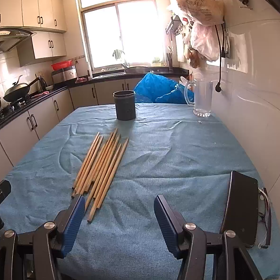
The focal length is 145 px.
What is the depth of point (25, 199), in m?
0.269
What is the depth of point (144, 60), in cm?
171.1
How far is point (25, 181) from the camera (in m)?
0.315
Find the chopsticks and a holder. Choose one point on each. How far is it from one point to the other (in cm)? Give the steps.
Chopsticks: pixel (101, 166), depth ≈ 33.0 cm
Holder: pixel (124, 105), depth ≈ 49.0 cm
Gap in the image plane ≈ 21.8 cm
Depth gap = 49.0 - 33.0 = 16.0 cm
Distance = sqrt(gap in the image plane^2 + depth gap^2) = sqrt(21.8^2 + 16.0^2) = 27.0 cm
